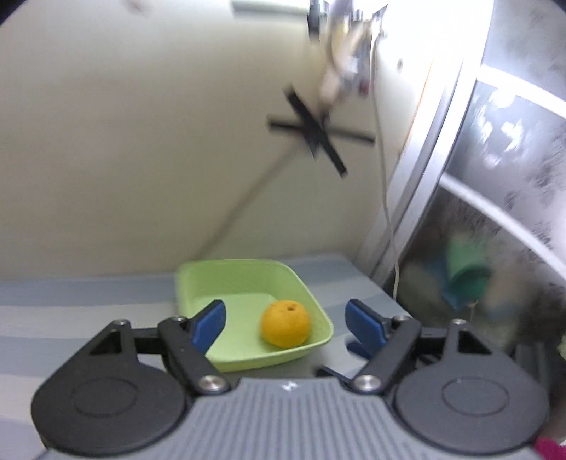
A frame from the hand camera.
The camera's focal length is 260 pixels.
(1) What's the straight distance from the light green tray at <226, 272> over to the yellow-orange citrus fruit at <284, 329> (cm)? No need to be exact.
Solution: They're about 13 centimeters apart.
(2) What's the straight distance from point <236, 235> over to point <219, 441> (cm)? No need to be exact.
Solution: They're about 40 centimeters apart.
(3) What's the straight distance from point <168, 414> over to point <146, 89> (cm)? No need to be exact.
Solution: They're about 32 centimeters apart.
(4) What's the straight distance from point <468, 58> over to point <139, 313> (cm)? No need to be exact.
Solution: They're about 77 centimeters apart.
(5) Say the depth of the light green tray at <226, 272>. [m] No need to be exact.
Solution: 0.38 meters from the camera.
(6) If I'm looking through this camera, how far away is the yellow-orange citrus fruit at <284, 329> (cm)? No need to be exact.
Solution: It's 30 centimeters away.
